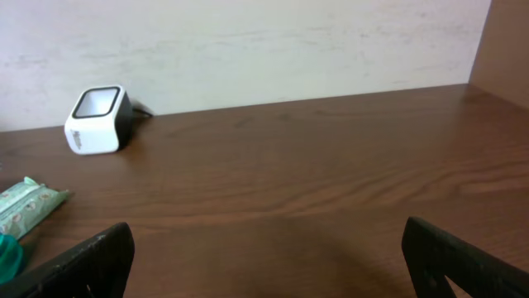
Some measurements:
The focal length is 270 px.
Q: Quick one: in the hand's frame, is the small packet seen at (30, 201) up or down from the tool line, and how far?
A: Down 13.0 cm
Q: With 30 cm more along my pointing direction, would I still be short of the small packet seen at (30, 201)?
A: No
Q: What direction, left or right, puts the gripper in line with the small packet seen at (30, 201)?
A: Left
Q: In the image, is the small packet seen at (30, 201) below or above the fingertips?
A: Above
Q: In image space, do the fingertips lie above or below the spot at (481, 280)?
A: Above
